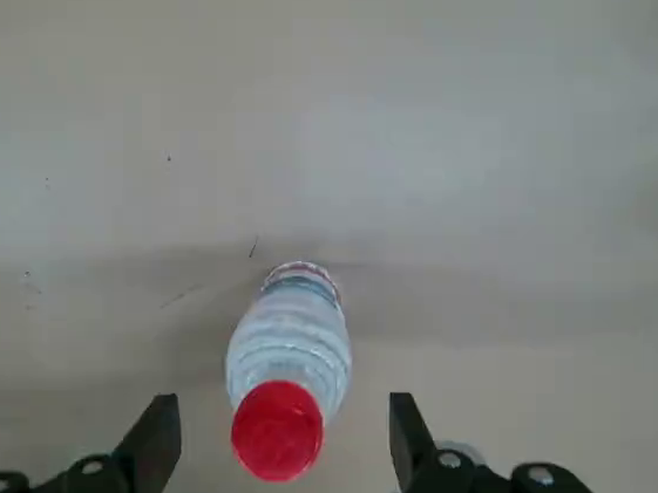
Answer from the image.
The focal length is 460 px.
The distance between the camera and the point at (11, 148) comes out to 361mm.
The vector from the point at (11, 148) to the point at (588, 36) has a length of 469mm.
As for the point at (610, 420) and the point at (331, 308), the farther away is the point at (610, 420).
